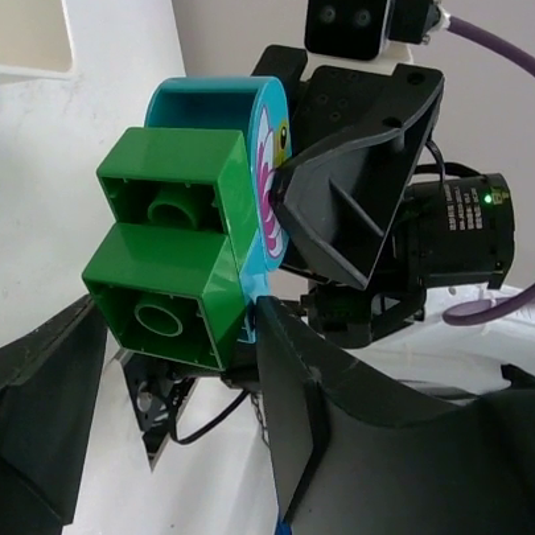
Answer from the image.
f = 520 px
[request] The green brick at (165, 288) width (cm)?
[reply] 4.2
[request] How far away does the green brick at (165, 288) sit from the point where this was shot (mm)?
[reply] 112
